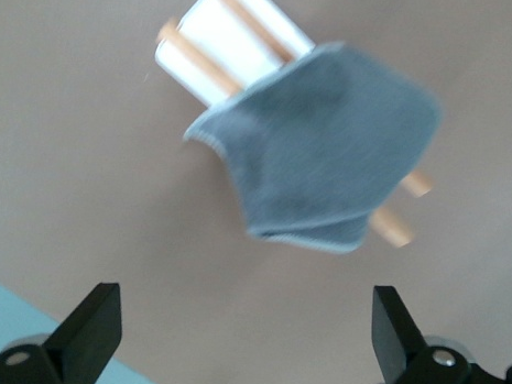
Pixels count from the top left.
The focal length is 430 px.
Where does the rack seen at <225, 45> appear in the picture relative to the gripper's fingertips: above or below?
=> above
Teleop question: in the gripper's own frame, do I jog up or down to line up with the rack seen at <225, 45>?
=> up
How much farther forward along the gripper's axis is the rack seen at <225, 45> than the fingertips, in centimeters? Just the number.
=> 23.5
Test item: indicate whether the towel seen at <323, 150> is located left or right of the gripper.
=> right
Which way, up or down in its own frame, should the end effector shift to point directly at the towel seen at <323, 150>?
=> up
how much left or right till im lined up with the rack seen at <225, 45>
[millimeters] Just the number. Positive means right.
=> -37
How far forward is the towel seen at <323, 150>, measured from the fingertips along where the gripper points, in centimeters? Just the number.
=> 13.1
